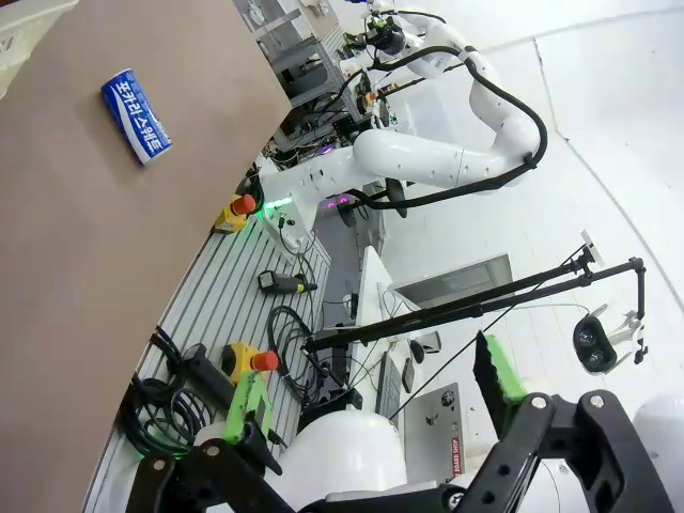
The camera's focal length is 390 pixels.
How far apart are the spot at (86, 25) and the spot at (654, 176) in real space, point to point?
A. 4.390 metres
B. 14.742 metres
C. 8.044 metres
A. 4.390 metres
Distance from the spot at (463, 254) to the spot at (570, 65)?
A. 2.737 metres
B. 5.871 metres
A. 2.737 metres
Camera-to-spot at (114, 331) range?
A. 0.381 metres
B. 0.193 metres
A. 0.381 metres
